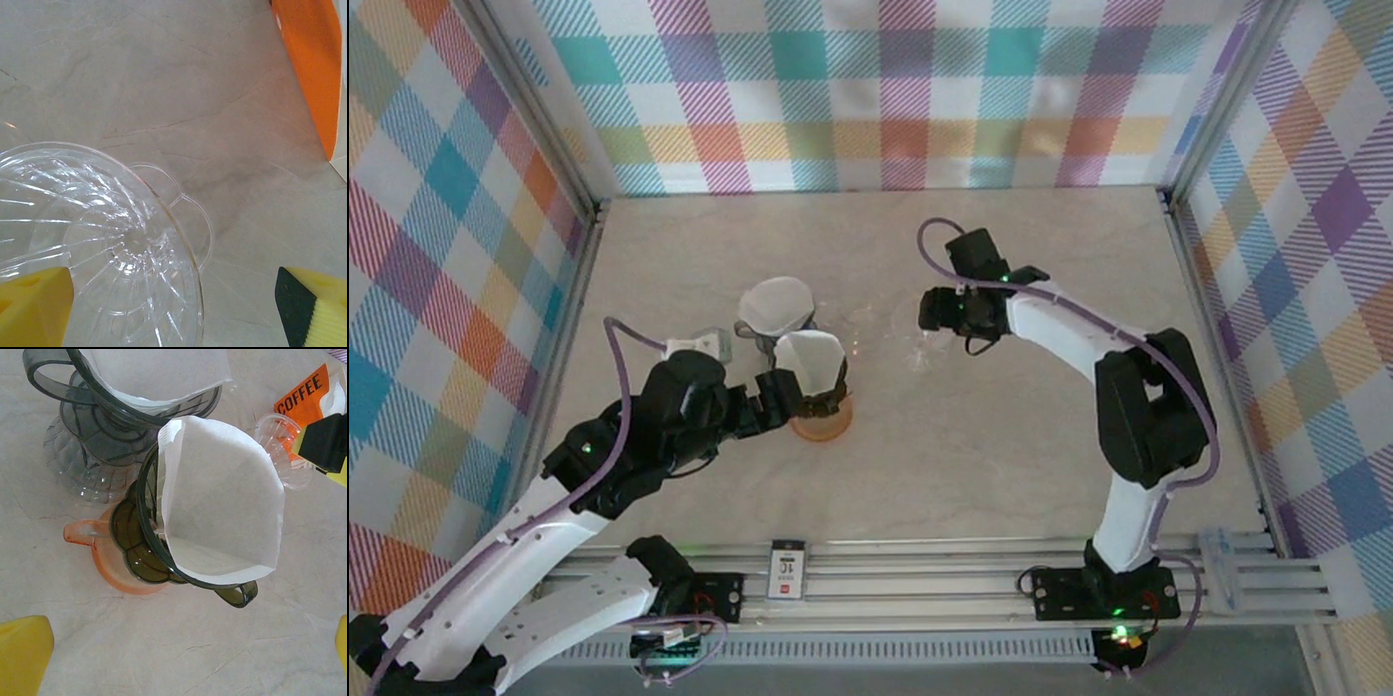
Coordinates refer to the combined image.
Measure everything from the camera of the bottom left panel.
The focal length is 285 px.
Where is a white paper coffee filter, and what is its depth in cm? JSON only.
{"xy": [225, 504], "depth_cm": 21.5}
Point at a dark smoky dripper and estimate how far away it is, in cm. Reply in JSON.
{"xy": [134, 541], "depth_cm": 22.6}
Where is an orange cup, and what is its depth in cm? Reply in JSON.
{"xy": [109, 566], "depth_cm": 28.6}
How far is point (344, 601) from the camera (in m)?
0.472
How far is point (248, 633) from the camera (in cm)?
36.3
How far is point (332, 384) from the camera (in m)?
0.418
